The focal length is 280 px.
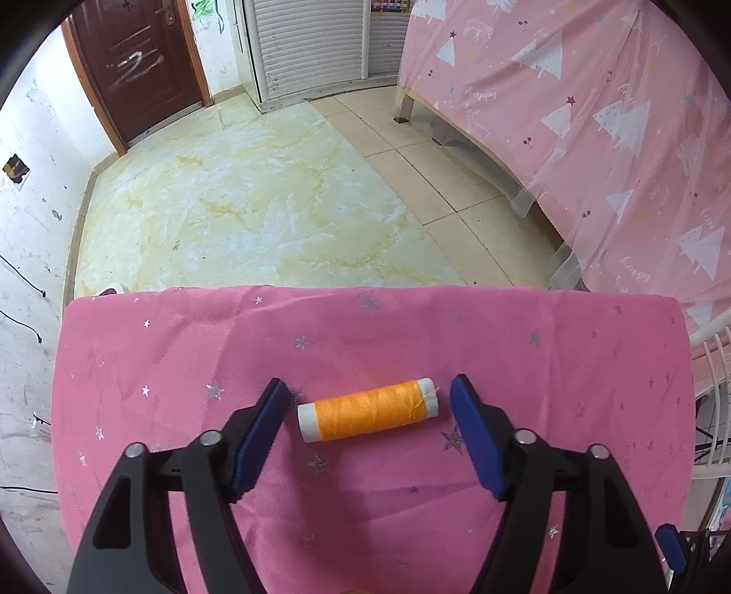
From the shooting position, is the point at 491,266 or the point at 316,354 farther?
the point at 491,266

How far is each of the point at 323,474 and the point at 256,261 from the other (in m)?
1.03

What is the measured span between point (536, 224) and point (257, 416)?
1.44 m

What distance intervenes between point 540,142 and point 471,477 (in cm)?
113.7

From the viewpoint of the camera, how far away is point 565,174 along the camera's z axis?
0.74 metres

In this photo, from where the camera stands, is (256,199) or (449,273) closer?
(449,273)

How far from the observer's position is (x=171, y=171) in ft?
4.02

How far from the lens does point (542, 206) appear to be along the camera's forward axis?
87.6 centimetres

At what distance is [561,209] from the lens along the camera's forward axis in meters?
0.81

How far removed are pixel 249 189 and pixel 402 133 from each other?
885mm

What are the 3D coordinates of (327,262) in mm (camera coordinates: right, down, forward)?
(-148, -178, 1021)

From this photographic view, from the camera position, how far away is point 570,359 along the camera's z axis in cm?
13.2

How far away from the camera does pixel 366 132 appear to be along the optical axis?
133.3 centimetres

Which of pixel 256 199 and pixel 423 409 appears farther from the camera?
pixel 256 199

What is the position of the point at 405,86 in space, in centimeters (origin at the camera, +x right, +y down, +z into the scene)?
(20.7, -120.9, 114.0)

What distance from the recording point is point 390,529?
10.0cm

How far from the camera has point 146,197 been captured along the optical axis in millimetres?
1153

